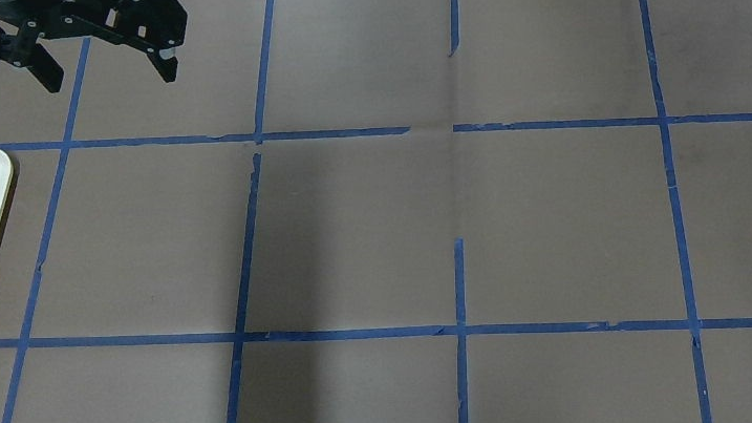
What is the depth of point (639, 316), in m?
0.781
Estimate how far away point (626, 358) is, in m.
0.766
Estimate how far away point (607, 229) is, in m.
0.825
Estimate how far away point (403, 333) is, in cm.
78.5
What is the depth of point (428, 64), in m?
0.920
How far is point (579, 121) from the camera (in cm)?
87.8
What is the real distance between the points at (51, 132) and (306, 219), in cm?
35.0
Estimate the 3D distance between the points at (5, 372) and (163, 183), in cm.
25.7
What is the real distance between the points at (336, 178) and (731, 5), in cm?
54.7
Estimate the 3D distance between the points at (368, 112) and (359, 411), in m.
0.346
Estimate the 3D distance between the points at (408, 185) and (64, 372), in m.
0.424
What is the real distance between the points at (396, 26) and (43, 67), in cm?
47.3
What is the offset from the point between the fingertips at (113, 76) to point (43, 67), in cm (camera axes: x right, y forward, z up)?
-4.5, -1.9, 0.5
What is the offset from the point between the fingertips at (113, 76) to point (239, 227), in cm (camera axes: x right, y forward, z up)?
2.3, 27.3, -15.1
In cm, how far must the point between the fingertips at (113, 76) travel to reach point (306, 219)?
32.3
